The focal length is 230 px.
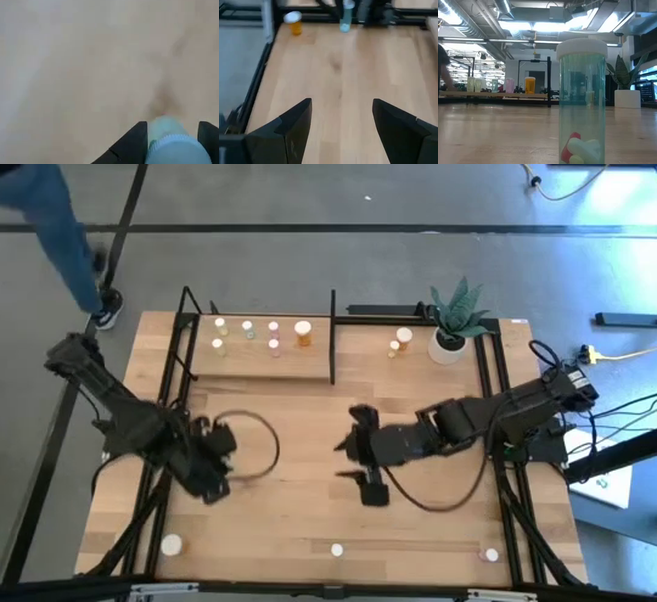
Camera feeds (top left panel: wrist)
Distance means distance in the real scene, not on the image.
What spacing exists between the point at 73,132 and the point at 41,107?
4.8 centimetres

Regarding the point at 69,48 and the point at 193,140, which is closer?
the point at 193,140

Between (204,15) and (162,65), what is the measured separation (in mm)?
88

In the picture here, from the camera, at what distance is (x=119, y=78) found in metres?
0.284

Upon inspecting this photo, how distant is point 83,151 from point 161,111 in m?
0.106

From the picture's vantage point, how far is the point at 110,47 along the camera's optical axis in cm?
28.9

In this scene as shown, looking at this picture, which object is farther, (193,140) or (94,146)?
(94,146)

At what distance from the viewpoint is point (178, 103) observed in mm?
275

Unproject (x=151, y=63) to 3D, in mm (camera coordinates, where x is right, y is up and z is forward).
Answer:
(53, 24, 283)

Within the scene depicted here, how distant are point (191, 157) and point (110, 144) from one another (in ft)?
0.683

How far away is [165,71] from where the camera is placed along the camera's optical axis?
0.280 m

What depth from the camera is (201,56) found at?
278 mm

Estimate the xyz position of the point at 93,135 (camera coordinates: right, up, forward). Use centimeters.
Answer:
(-1.9, -6.5, 28.0)

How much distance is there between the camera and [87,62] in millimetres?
289

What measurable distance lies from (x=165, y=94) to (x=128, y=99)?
0.047 m

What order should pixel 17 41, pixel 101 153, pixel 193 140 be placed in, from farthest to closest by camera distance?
pixel 17 41 → pixel 101 153 → pixel 193 140

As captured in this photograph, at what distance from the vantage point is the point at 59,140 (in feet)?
0.926

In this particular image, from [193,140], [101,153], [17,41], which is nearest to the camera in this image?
[193,140]

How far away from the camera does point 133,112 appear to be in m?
0.279

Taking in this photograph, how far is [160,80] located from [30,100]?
159 mm

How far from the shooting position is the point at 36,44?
296 millimetres

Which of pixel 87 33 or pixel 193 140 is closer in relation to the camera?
pixel 193 140

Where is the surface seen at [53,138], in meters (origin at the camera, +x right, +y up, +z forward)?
(-0.066, -0.068, 0.283)
